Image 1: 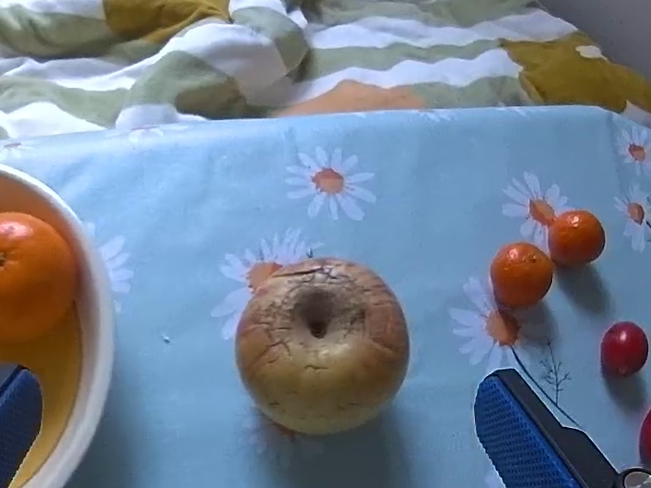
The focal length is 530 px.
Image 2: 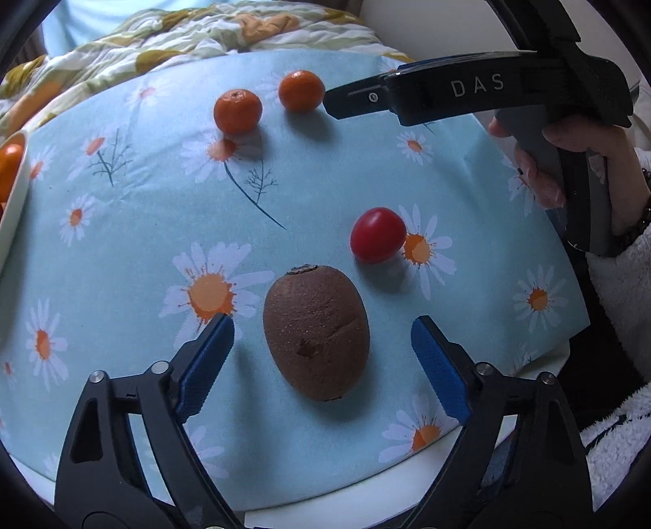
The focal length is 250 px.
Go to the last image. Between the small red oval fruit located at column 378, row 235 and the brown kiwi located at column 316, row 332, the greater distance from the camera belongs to the small red oval fruit.
